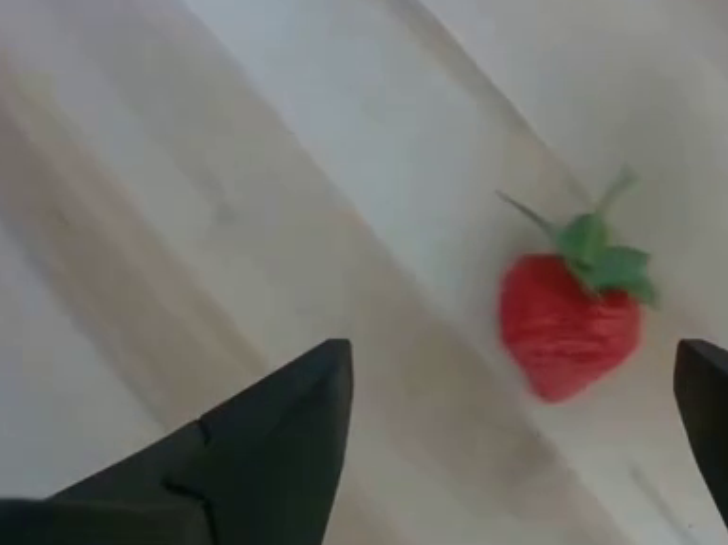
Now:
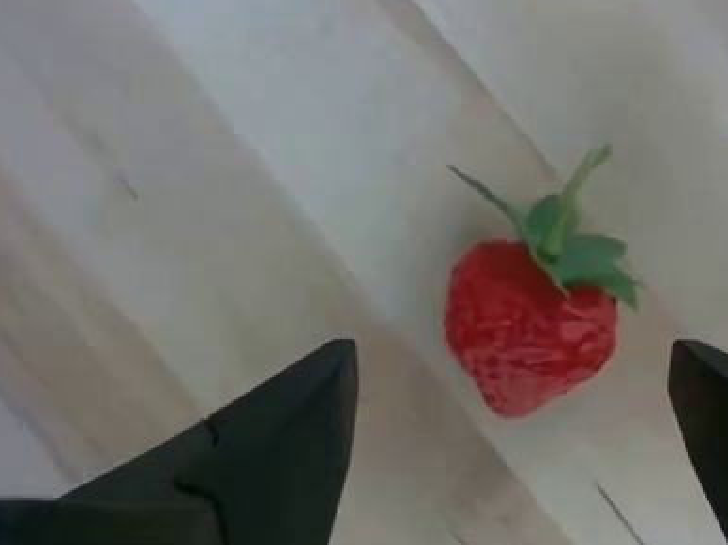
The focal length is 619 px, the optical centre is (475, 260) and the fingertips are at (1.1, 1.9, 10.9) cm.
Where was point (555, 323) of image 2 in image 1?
[589, 320]
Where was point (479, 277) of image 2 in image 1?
[525, 283]
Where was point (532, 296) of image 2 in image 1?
[570, 298]
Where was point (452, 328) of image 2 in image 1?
[503, 326]
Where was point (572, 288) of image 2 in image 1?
[603, 292]
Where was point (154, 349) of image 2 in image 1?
[253, 347]
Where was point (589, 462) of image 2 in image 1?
[622, 441]
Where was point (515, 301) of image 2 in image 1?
[556, 303]
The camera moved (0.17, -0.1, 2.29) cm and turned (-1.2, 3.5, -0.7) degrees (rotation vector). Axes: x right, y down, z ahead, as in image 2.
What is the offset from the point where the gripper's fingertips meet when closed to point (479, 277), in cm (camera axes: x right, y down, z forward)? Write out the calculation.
Same point in image 1: (525, 283)
Lens distortion: small
With the camera's turn undone = (525, 283) rotated by (1.2, -3.5, 0.7) degrees = (487, 270)
Disparity in x = 487 - 479 = 8 px, too small to triangulate
Depth ~ 10.8 cm
Right of the camera = (x - centre x) * depth / focal length = (479 - 475) * 10.8 / 619 = 0.1 cm
Down from the camera = (y - centre y) * depth / focal length = (277 - 260) * 10.8 / 619 = 0.3 cm
Offset = (right, down, depth) - fingertips = (0.1, 0.3, 10.8) - (1.1, 1.9, 10.9) = (-1.0, -1.6, -0.1) cm
Is that point where the fingertips would close? maybe
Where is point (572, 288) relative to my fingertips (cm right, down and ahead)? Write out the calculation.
Same point in image 1: (603, 292)
Lens distortion: small
With the camera's turn undone = (603, 292) rotated by (1.2, -3.5, 0.7) degrees = (564, 280)
Disparity in x = 564 - 572 = -8 px, too small to triangulate
Depth ~ 10.6 cm
Right of the camera = (x - centre x) * depth / focal length = (572 - 475) * 10.6 / 619 = 1.7 cm
Down from the camera = (y - centre y) * depth / focal length = (288 - 260) * 10.6 / 619 = 0.5 cm
Offset = (right, down, depth) - fingertips = (1.7, 0.5, 10.6) - (1.1, 1.9, 10.9) = (0.6, -1.4, -0.3) cm
Is that point where the fingertips would close? maybe
